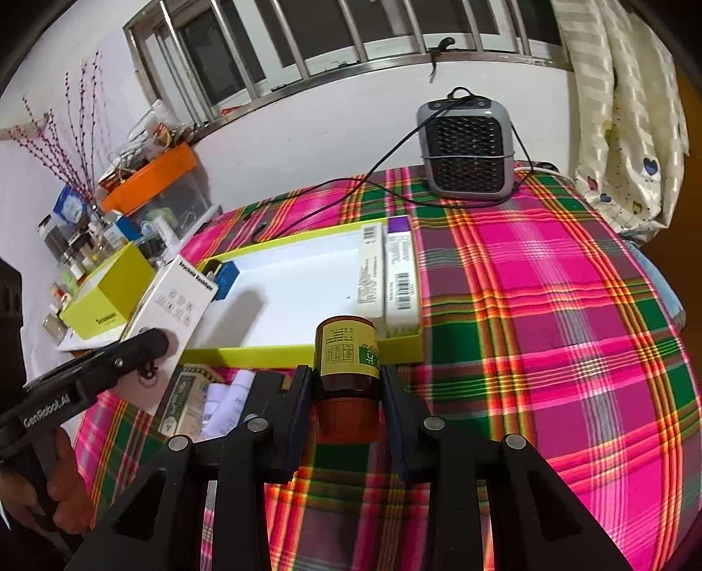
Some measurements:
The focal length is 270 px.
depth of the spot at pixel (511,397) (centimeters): 14.7
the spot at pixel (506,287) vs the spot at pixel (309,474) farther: spot at pixel (506,287)
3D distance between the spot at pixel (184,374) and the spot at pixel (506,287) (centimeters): 29.3
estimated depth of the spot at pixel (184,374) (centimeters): 20.3
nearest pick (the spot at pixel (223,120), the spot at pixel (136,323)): spot at pixel (136,323)
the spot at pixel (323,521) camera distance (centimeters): 12.7
